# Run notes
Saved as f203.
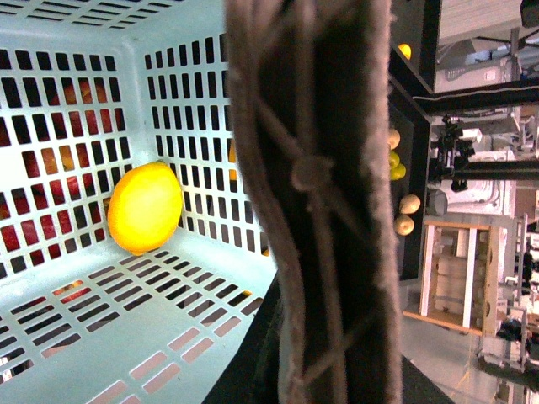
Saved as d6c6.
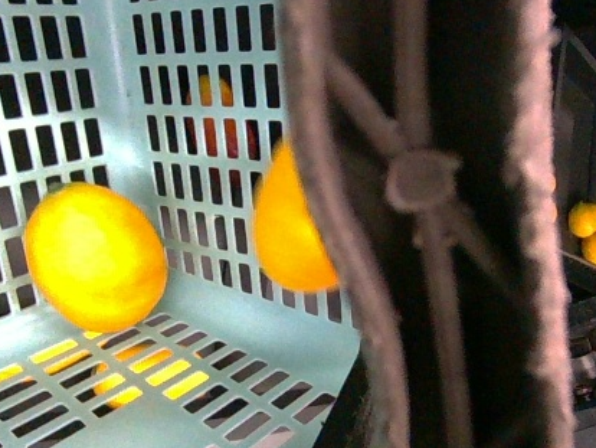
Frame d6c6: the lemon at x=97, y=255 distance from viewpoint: 11.4 inches
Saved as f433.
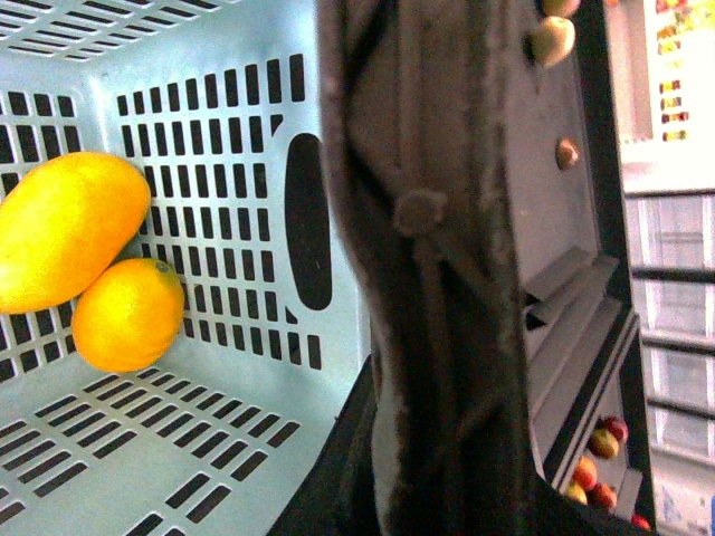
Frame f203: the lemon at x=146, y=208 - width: 2.9 inches
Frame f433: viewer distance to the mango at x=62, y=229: 9.7 inches
